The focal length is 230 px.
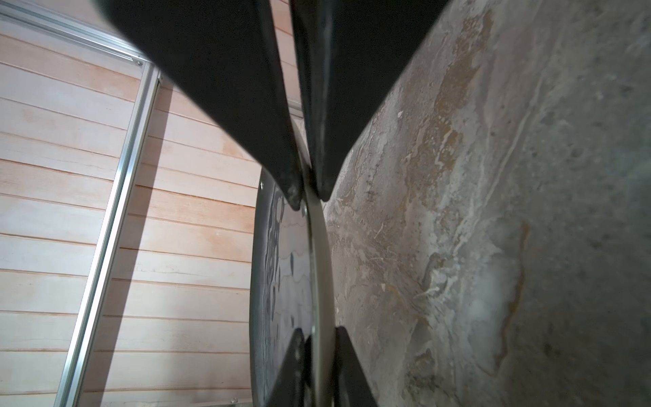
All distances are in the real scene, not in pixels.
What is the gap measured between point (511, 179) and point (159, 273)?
2.181 feet

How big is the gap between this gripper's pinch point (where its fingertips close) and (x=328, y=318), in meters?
0.028

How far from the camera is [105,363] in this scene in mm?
497

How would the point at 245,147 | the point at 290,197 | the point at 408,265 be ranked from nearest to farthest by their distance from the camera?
the point at 245,147 < the point at 290,197 < the point at 408,265

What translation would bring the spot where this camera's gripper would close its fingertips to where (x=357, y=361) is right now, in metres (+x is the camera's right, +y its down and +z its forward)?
(0.013, -0.005, -0.020)

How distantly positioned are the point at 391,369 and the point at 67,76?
0.811m

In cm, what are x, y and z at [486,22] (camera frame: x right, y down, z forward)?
(10.2, -10.7, 13.9)

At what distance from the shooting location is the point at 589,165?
0.087 metres

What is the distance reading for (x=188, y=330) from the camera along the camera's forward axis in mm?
553

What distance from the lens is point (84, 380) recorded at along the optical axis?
0.459 meters

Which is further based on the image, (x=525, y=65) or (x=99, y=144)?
(x=99, y=144)

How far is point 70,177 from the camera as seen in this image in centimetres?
50.5

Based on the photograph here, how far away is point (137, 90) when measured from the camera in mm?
559

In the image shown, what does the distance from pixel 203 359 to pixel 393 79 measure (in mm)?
693

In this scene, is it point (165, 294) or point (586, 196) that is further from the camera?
point (165, 294)

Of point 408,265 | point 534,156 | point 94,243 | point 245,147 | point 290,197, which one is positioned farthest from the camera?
point 94,243

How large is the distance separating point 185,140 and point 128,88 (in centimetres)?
16.5

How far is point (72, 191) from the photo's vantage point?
50.4 cm

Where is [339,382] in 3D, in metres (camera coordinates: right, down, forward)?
(0.006, 0.048, 0.067)

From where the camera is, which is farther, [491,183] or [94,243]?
[94,243]

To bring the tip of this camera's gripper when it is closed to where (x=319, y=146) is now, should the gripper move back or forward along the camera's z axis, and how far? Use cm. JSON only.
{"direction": "back", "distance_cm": 3.5}

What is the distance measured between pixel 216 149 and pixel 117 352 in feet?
1.617

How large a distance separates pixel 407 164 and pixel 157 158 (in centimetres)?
61.3

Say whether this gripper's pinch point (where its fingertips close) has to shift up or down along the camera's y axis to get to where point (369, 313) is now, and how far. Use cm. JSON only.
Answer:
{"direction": "down", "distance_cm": 3.4}

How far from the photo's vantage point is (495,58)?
0.130 meters

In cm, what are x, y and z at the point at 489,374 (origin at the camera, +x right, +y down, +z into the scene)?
(8.0, 7.2, 10.6)

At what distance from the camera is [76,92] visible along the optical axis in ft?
1.697
